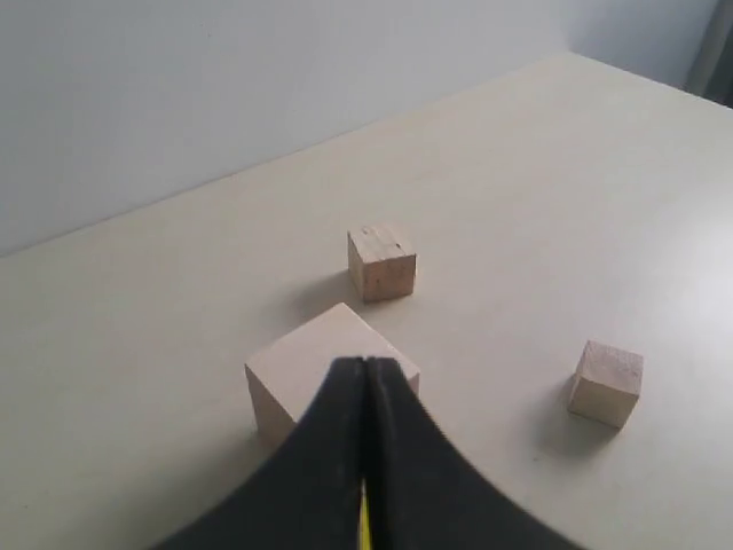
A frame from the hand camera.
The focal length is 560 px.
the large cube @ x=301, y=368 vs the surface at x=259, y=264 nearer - The large cube @ x=301, y=368
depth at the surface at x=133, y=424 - 41 centimeters
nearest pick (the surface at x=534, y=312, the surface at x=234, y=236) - The surface at x=534, y=312
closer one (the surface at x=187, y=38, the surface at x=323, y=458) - The surface at x=323, y=458
